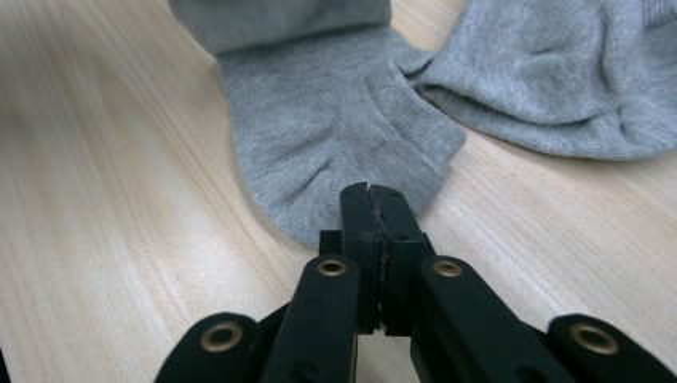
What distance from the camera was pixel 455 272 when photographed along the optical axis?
6.6 cm

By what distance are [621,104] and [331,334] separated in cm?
13.1

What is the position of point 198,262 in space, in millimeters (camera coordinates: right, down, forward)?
(-46, 24, 114)

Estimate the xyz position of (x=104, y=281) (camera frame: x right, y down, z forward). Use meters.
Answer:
(-0.076, 0.030, 0.113)

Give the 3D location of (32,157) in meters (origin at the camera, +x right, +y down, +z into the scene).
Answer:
(-0.120, -0.013, 0.135)

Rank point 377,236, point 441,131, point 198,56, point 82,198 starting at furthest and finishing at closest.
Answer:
point 198,56 → point 82,198 → point 441,131 → point 377,236

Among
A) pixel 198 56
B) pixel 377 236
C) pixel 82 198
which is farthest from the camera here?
pixel 198 56

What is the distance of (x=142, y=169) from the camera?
13.0 centimetres

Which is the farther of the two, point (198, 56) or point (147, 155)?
point (198, 56)

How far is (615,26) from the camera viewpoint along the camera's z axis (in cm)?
11.1

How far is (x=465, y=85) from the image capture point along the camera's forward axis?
121 millimetres

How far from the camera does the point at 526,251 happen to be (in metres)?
0.110

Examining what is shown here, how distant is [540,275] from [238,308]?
0.308ft

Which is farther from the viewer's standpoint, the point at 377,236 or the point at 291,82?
the point at 291,82

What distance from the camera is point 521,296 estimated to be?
10.4 cm

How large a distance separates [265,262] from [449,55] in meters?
0.098

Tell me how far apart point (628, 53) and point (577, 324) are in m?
0.105

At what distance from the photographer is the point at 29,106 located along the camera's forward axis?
14.6 centimetres

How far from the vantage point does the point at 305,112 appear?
0.123 m

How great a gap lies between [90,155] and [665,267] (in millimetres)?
202

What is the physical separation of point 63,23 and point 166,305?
0.502ft

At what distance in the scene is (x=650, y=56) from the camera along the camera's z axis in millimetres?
131

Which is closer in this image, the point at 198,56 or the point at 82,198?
the point at 82,198
